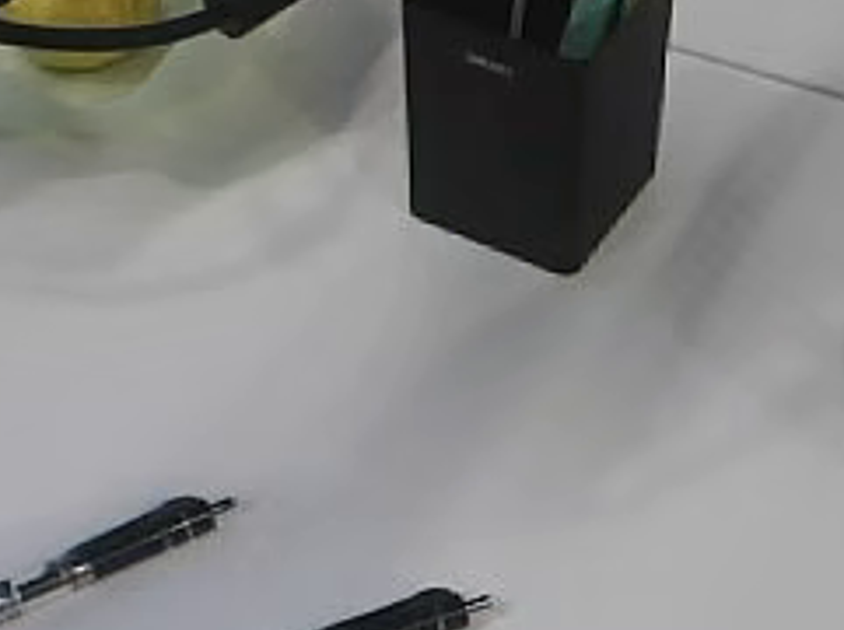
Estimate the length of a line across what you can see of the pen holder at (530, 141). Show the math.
Real size ≈ 10.0 cm
Opposite edges: (406, 76), (664, 104)
Size in pixels = √((664 - 406)² + (104 - 76)²) = 260 px
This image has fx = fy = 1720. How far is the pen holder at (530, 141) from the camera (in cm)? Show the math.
Distance from the camera = focal length × real size / size in pixels = 1720 × 10.0 / 260 = 66.2 cm
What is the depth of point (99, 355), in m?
0.623
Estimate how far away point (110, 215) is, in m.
0.673
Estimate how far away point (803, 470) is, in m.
0.579
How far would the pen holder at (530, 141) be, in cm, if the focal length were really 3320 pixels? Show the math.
Distance from the camera = focal length × real size / size in pixels = 3320 × 10.0 / 260 = 127.7 cm
